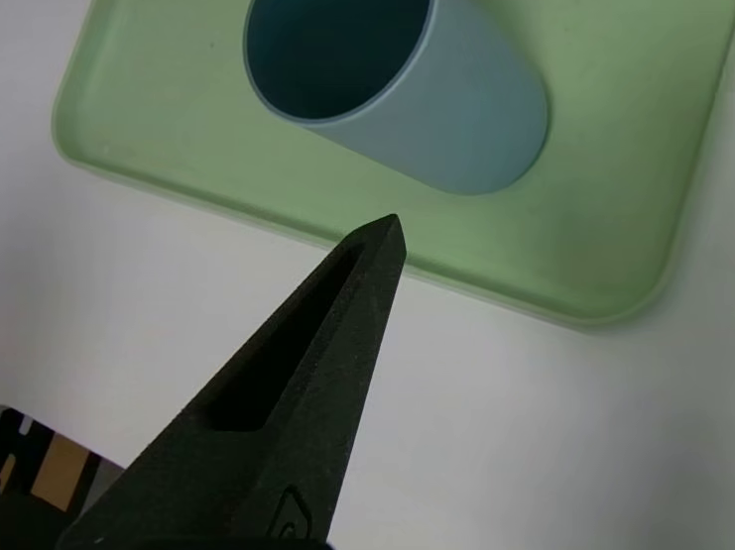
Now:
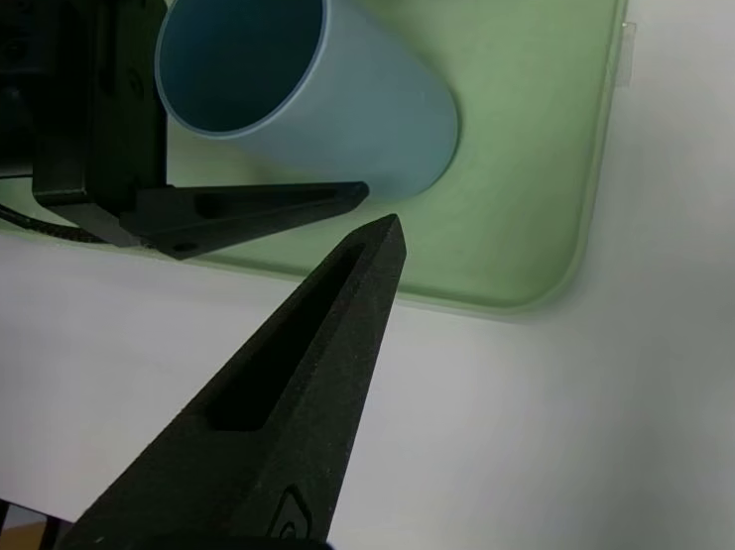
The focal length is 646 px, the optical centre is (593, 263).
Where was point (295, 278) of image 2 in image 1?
hidden
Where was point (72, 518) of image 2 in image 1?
[117, 460]
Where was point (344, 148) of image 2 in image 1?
[437, 132]
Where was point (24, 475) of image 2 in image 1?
[75, 409]
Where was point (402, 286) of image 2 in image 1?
[471, 277]
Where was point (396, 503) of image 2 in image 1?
[440, 502]
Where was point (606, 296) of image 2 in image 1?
[690, 319]
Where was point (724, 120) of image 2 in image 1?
out of view
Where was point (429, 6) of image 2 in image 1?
out of view
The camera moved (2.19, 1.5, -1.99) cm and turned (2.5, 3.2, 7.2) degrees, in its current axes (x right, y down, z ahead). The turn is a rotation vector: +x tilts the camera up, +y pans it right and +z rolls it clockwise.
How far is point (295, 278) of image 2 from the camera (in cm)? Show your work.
Match in image 1: hidden, so can't triangulate
Depth ≈ 31.4 cm
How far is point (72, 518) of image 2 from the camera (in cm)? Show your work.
Match in image 1: (117, 460)
Lens distortion: small
With the camera's turn undone = (117, 460) rotated by (-2.5, -3.2, -7.2) degrees = (83, 565)
Disparity in y = 565 − 518 = 47 px
Pixels from centre = 565 − 263 = 302 px
Depth = (focal length × move down − pixels from centre × move ahead) / disparity = (646 × 1.5 − 302 × (-1.99)) / 47 = (969 − (-600.98)) / 47 = 1569.98 / 47 = 33.4 cm
